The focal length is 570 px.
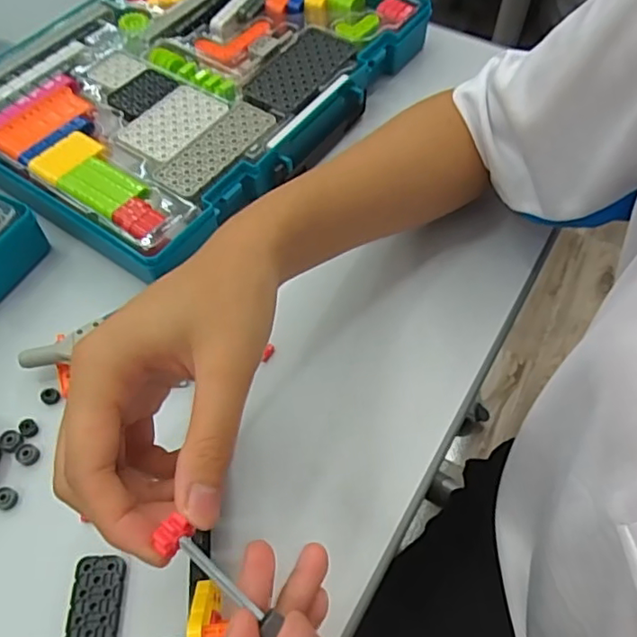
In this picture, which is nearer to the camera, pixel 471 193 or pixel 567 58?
pixel 567 58

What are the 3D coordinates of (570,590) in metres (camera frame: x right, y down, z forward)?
(0.126, 0.136, 0.280)

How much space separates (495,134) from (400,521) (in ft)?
0.80

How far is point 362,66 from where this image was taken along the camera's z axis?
1.581ft

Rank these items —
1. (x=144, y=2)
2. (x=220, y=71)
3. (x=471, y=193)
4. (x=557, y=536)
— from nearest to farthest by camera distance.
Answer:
(x=557, y=536) < (x=471, y=193) < (x=220, y=71) < (x=144, y=2)

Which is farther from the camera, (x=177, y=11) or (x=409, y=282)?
(x=177, y=11)

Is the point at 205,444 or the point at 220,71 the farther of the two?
the point at 220,71

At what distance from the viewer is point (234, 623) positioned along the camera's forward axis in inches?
7.64

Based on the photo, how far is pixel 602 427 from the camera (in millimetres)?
244

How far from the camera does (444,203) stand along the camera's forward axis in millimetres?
388

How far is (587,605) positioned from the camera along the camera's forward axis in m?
0.26

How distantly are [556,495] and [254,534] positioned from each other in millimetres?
162

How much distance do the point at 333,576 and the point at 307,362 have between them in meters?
0.13

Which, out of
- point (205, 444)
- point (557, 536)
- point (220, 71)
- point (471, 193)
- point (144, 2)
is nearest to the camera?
point (205, 444)

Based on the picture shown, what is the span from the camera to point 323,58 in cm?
48.1

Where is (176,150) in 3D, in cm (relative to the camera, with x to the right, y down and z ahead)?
(-10.3, -12.2, 42.3)

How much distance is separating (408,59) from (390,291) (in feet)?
0.87

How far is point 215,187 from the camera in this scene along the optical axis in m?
0.41

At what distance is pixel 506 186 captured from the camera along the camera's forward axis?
369 millimetres

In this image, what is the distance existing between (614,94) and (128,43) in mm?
393

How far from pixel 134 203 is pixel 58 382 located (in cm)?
12.9

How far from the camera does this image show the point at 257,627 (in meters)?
0.20

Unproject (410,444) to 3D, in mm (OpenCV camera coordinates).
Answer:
(56, 76, 344)
